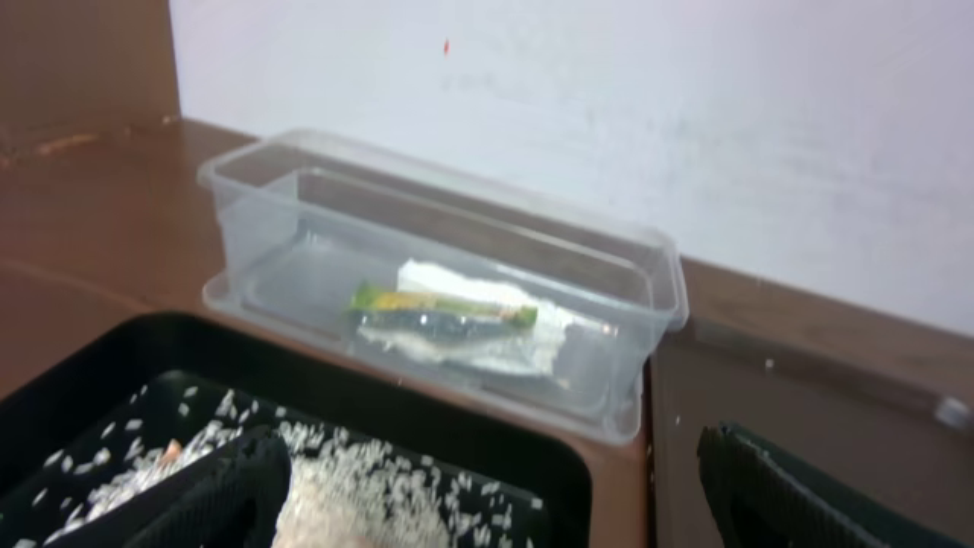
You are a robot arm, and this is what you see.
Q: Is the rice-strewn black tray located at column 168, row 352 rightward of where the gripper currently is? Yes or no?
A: No
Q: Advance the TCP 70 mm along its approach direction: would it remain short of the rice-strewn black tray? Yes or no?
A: Yes
